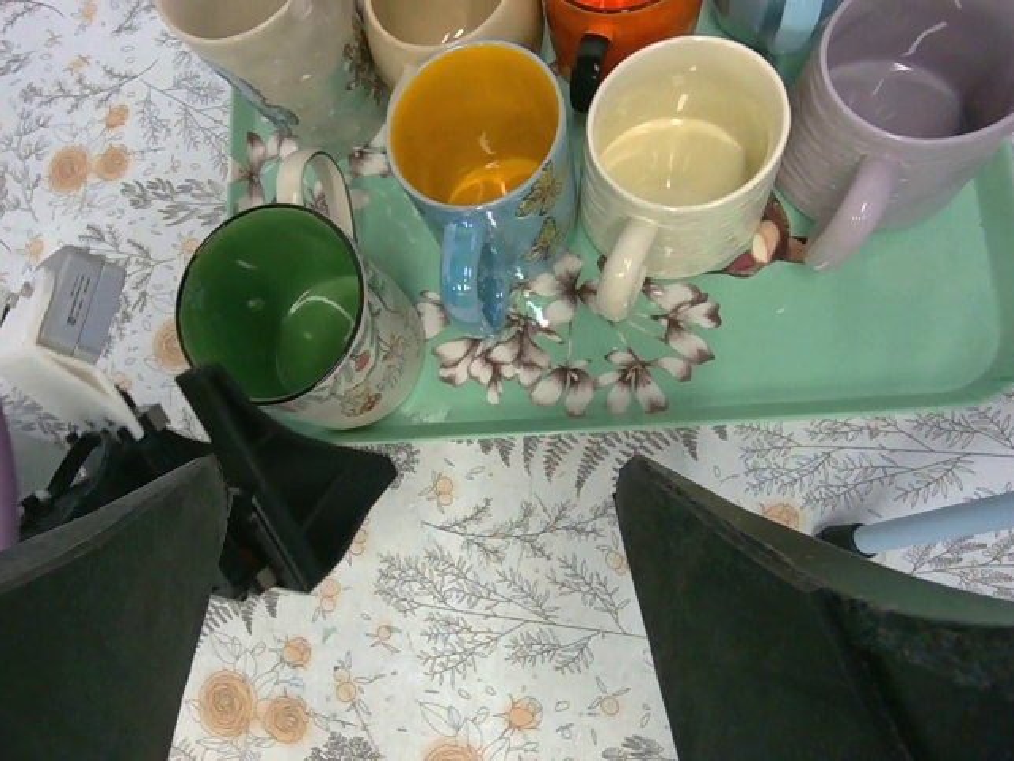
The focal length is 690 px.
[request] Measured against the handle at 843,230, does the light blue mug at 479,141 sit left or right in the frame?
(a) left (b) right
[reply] (a) left
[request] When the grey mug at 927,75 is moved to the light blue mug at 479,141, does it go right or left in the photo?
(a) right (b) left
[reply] (b) left
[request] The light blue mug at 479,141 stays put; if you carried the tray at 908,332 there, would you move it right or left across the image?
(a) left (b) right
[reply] (a) left
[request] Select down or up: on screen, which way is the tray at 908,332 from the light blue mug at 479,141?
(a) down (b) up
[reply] (a) down
